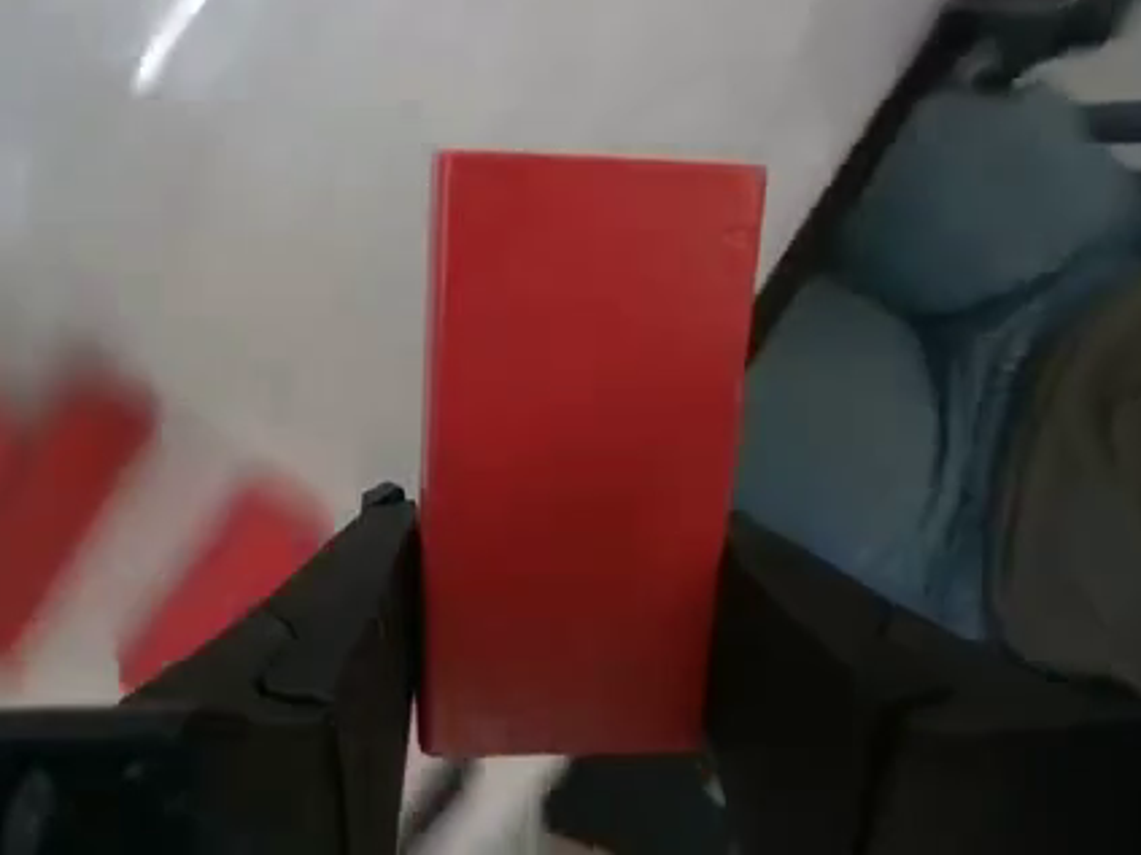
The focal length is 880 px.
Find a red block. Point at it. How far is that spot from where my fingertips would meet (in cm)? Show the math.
Where the fingertips would meet: at (552, 531), depth ≈ 11.0 cm
Red block: at (592, 246), depth ≈ 8.0 cm
Ahead = object depth - fingertip depth = 8.0 - 11.0 = -3.0 cm
Right of the fingertips ≈ 0.1 cm
Down from the fingertips ≈ -3.1 cm
Straight-line distance = sqrt(ahead^2 + right^2 + down^2) = sqrt((-3.0)^2 + 0.1^2 + (-3.1)^2) = 4.3 cm
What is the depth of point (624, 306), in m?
0.082
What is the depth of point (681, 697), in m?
0.090
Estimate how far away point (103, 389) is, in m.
0.225
